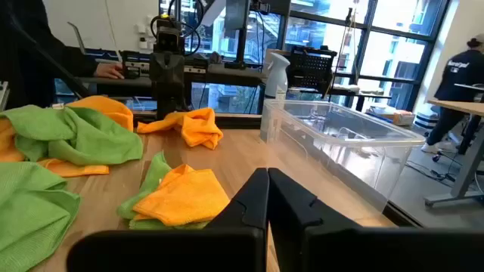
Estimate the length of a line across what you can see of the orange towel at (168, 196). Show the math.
Actual size ≈ 11.3 cm
Edge pixels: (139, 202), (222, 188)
Apparent size = √((222 - 139)² + (202 - 188)²) = 84 px
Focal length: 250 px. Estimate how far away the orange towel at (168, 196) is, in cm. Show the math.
Depth = focal length × actual size / apparent size = 250 × 11.3 / 84 = 33.6 cm
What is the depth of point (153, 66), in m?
0.510
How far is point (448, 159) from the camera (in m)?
3.285
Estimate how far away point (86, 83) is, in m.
0.988
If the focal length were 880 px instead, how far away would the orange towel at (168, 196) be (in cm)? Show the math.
Depth = focal length × actual size / apparent size = 880 × 11.3 / 84 = 118.4 cm
